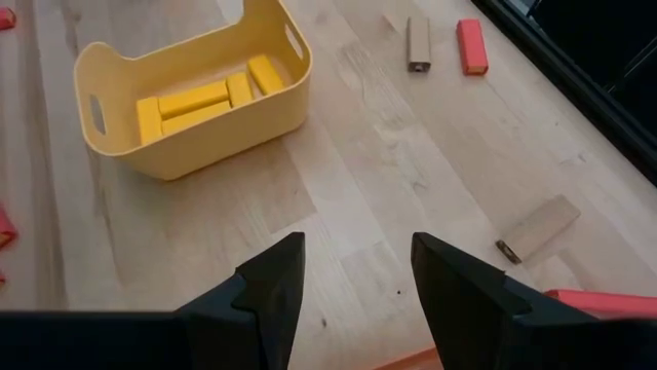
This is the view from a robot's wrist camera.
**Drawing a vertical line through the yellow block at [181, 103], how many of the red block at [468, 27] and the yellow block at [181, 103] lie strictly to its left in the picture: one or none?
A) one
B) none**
B) none

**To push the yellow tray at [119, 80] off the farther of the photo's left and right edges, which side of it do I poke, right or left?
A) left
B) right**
A) left

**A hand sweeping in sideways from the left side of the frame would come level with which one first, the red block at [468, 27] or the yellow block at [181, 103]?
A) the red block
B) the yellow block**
B) the yellow block

